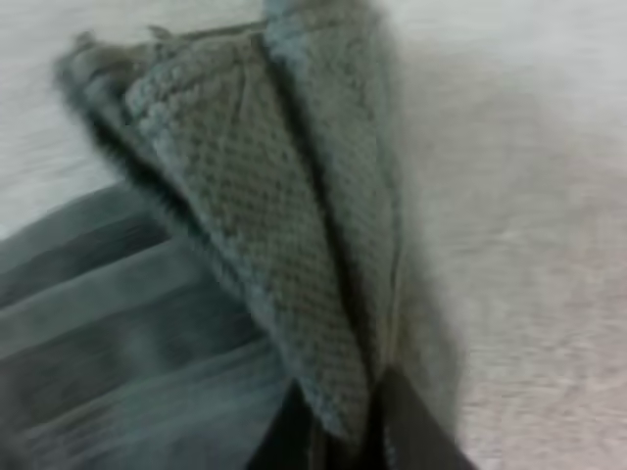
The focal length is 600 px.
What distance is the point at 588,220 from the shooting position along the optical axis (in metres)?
0.224

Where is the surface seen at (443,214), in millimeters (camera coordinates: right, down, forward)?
(44, -11, 223)

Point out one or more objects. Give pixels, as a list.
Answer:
- pinched towel (295, 246)

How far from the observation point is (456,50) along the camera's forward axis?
0.677 feet

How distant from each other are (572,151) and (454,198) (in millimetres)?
45

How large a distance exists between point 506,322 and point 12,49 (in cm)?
20.6

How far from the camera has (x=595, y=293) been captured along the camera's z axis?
232mm

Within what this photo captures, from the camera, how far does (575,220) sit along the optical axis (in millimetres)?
224

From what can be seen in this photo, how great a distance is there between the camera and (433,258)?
0.216 metres

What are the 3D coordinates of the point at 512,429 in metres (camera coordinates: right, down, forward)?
(0.077, 0.076, 0.248)

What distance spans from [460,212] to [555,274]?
1.76 inches

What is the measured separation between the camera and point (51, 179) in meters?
0.220

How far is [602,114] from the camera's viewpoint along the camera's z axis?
0.699 ft

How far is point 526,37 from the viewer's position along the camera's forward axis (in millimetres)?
205

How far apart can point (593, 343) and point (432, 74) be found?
0.123m
